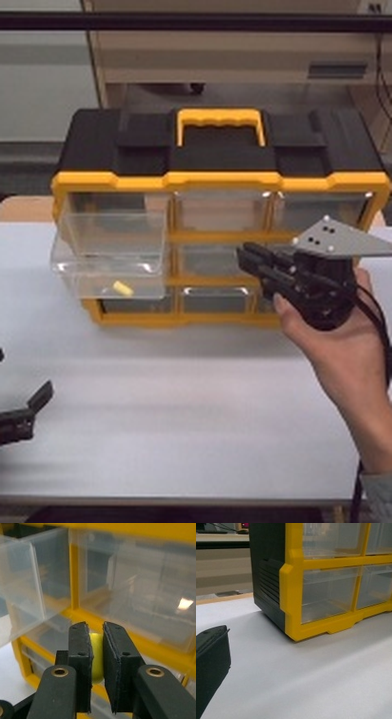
### So is pixel 16,536 further from the camera than 140 mm, would you say?
yes

### Say the depth of pixel 97,571.
182 mm

### Where along the depth axis is pixel 93,546, counting from the camera?
169 mm

### What's the length of the vector from pixel 119,611 to pixel 170,552?
67 mm

### Could you check if pixel 170,552 is closer to the camera than 71 mm?
no

### What's the z-distance of pixel 168,655 from the camera?
169 mm

### How far from the camera would you say pixel 119,611 is?
189 mm

